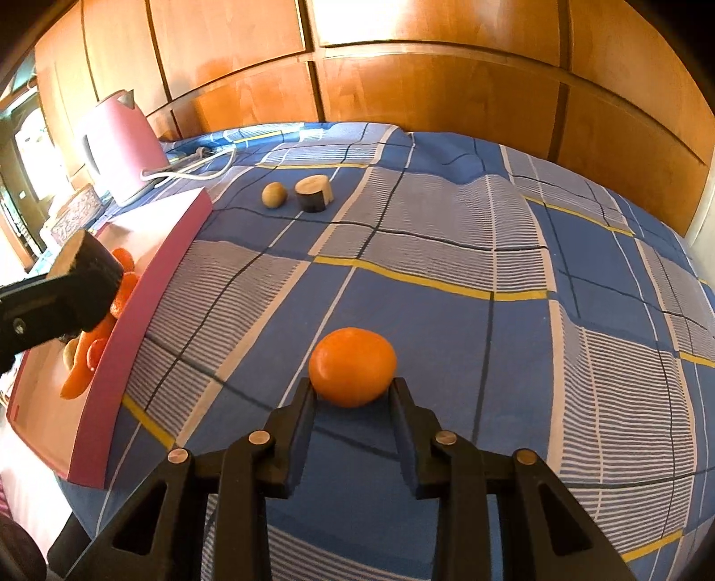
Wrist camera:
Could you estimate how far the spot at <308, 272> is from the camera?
Around 19.0 cm.
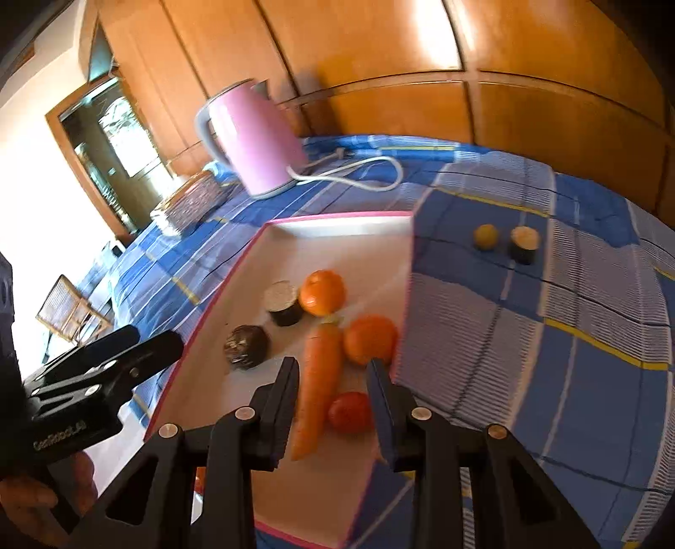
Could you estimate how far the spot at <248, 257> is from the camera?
Around 29.9 cm.
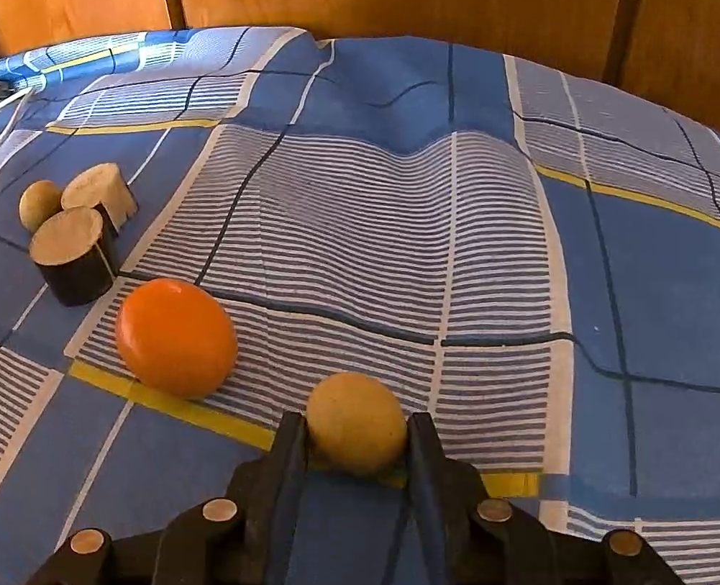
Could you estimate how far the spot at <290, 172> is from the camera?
Around 20.4 cm.
